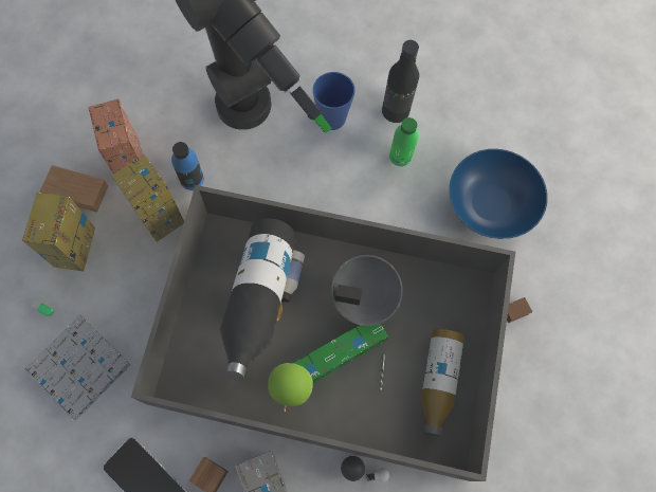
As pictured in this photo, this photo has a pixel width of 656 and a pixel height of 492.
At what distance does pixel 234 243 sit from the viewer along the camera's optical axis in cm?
136.8

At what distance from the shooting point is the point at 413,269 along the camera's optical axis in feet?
4.47

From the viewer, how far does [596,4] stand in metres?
1.58

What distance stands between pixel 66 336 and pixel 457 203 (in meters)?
0.80

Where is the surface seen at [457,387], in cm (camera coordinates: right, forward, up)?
(23.9, 129.0, -26.2)

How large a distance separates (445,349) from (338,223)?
301 mm

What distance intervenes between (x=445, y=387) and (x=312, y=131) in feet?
1.95

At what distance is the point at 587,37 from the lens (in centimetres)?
154.8

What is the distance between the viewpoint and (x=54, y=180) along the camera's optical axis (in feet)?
4.50

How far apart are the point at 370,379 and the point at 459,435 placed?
18.7cm

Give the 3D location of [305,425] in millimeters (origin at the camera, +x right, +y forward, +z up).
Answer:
(-42, 1260, -328)

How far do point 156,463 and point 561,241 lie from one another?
884mm

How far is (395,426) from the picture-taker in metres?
1.26

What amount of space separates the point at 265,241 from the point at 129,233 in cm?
32.3

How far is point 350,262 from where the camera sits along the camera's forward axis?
1.28m

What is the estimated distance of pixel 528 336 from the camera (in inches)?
52.25

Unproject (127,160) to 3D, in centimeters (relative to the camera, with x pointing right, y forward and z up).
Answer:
(-38.8, 131.6, 16.6)

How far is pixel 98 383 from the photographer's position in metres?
1.26
